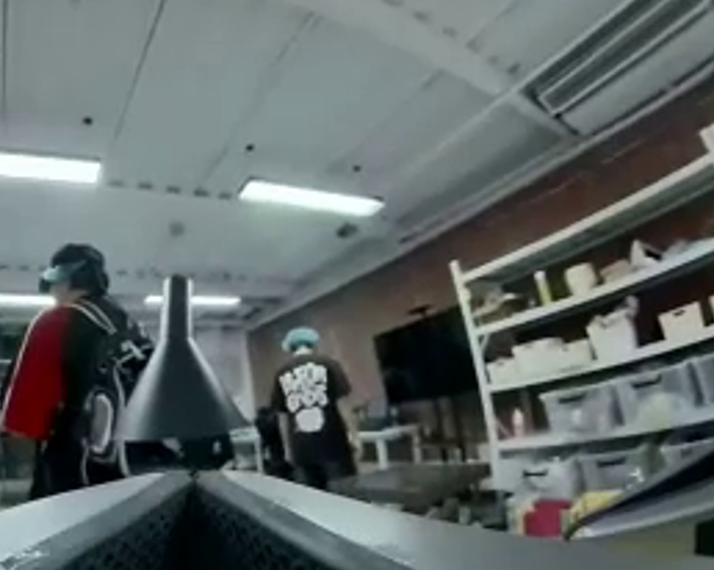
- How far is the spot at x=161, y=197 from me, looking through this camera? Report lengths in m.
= 3.13
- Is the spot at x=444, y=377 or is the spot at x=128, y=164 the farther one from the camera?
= spot at x=444, y=377
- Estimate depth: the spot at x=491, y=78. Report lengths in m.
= 2.62
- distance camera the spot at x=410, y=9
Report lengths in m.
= 2.13
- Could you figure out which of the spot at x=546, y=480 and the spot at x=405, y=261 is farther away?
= spot at x=405, y=261
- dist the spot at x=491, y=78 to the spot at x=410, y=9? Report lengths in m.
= 0.74
